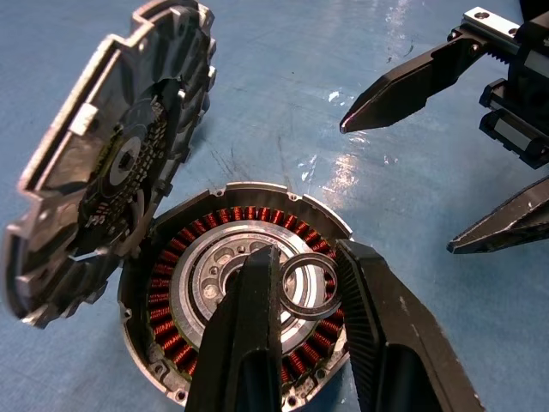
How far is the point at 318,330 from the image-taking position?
0.119 metres

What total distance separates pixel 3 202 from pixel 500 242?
0.227m

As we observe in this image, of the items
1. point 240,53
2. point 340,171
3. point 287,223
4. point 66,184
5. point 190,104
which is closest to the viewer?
point 66,184

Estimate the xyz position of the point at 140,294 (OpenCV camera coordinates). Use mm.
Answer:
(-50, 32, 124)

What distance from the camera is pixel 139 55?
0.071m

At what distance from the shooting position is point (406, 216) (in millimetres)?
195

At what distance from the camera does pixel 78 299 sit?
9.1 centimetres

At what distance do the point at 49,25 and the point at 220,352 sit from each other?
325mm

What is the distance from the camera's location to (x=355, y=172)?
0.211m

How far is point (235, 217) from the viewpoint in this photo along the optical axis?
14.6 cm

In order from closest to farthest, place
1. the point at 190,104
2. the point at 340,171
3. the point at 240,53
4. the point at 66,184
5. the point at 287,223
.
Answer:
1. the point at 66,184
2. the point at 190,104
3. the point at 287,223
4. the point at 340,171
5. the point at 240,53

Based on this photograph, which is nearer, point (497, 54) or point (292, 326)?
point (292, 326)

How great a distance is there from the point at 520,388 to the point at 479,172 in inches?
5.13

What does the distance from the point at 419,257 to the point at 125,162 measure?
152 millimetres

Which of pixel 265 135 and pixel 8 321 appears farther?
pixel 265 135

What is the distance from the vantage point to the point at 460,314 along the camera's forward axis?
0.161 meters

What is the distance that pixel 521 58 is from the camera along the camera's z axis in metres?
0.145

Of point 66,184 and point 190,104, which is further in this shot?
point 190,104

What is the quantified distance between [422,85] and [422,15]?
0.222 m

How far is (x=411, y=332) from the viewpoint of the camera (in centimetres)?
6.4

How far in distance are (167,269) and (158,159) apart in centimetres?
4.4

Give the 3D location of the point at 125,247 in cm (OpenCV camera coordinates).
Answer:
(-5.0, 1.3, 11.3)

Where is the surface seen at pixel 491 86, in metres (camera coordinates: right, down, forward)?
(0.107, -0.060, 0.165)
